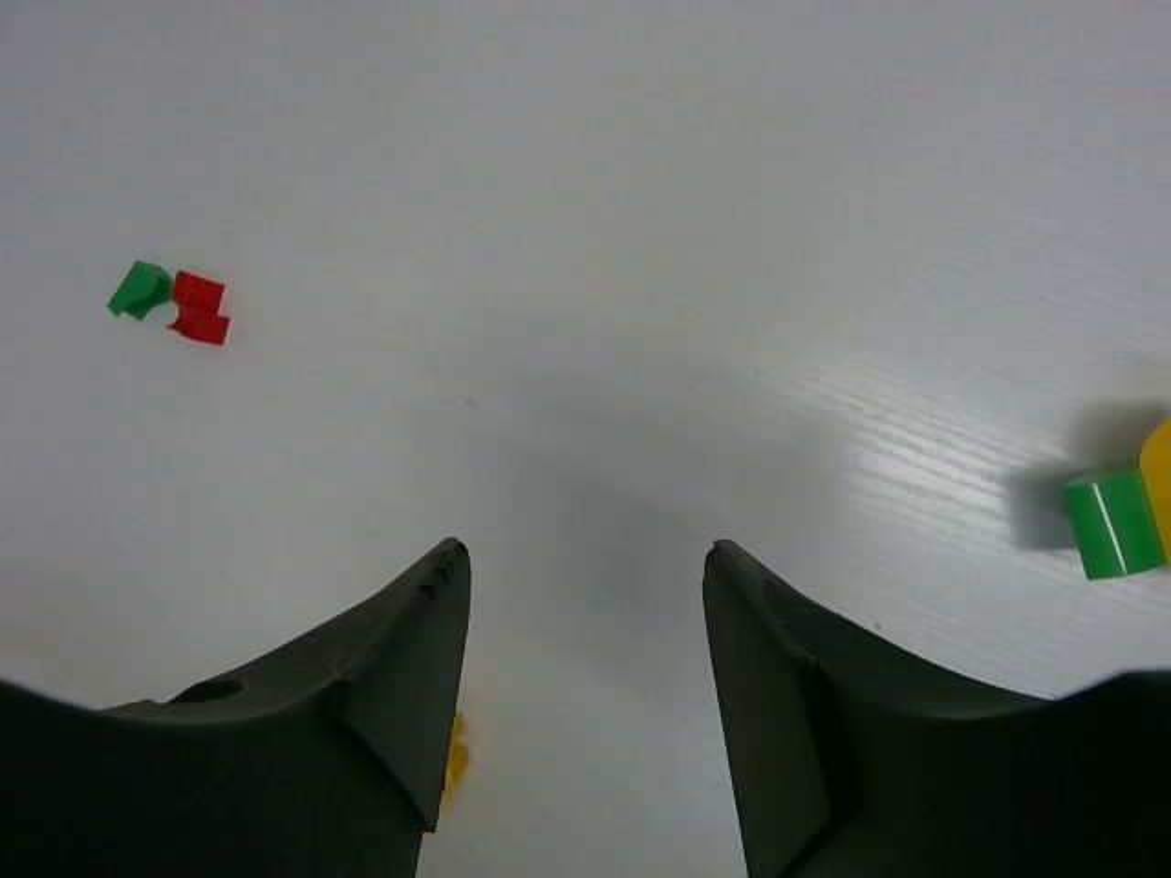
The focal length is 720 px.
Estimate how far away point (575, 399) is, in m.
0.322
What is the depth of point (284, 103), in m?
0.365
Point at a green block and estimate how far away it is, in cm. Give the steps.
Pixel: (1107, 503)
Opposite edges: (1099, 472), (1127, 574)
Size in the image = sqrt((1127 - 1099)^2 + (574 - 472)^2) = 106 px
Physical size ≈ 3.4 cm
Distance from the camera = focal length * physical size / size in the image = 720 * 3.4 / 106 = 23.1 cm
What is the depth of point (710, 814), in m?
0.306
